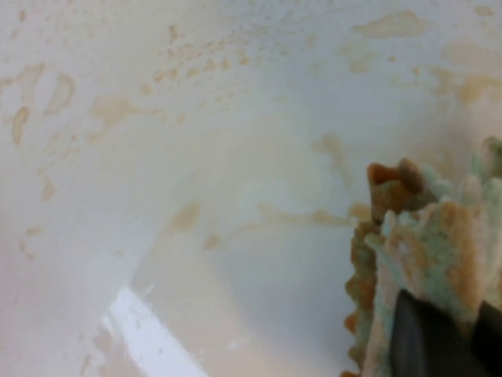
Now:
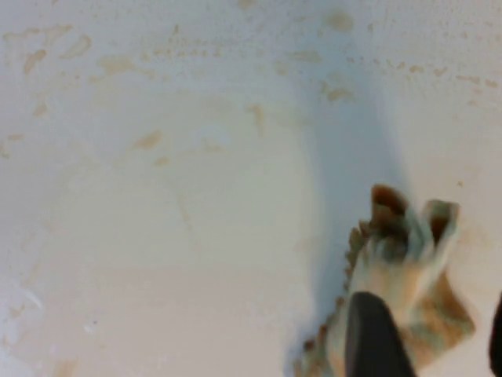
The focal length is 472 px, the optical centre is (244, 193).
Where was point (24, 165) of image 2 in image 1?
[72, 252]
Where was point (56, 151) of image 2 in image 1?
[102, 230]
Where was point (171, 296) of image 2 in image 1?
out of view
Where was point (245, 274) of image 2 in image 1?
out of view
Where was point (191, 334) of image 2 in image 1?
out of view
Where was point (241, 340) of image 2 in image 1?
out of view
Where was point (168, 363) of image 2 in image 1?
out of view
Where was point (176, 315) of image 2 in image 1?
out of view
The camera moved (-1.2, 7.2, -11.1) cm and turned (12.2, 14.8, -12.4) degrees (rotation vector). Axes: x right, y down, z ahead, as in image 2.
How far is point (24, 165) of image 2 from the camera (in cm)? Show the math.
Same point in image 1: (72, 252)
Lens distortion: small
With the camera's turn undone = (72, 252) rotated by (-12.2, -14.8, 12.4) degrees = (-120, 313)
Shift in y = 313 - 165 = 148 px
Pixels from centre = 313 - 193 = 120 px
Depth = (focal length * move down - pixels from centre * move ahead) / shift = (472 * 7.2 - 120 * (-11.1)) / 148 = (3398.4 - (-1332)) / 148 = 4730.4 / 148 = 32.0 cm
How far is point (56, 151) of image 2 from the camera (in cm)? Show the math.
Same point in image 1: (102, 230)
Lens distortion: small
With the camera's turn undone = (102, 230) rotated by (-12.2, -14.8, 12.4) degrees = (-71, 294)
Shift in y = 294 - 151 = 143 px
Pixels from centre = 294 - 193 = 101 px
Depth = (focal length * move down - pixels from centre * move ahead) / shift = (472 * 7.2 - 101 * (-11.1)) / 143 = (3398.4 - (-1121.1)) / 143 = 4519.5 / 143 = 31.6 cm
